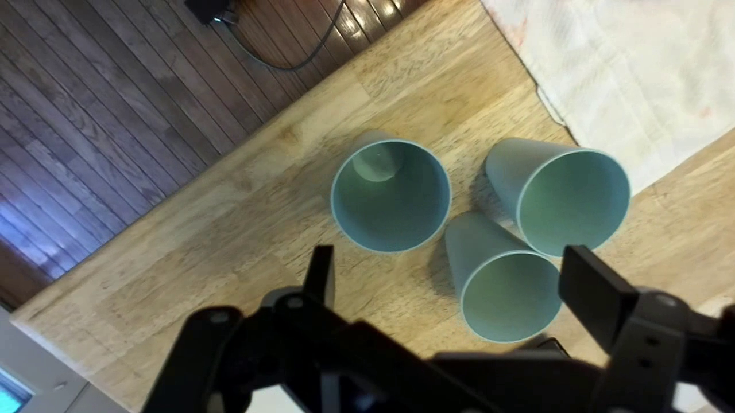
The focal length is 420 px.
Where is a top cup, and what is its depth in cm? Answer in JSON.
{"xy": [560, 182], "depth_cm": 39.2}
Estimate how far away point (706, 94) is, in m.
0.420
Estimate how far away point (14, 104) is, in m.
1.260
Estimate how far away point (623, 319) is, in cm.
12.3
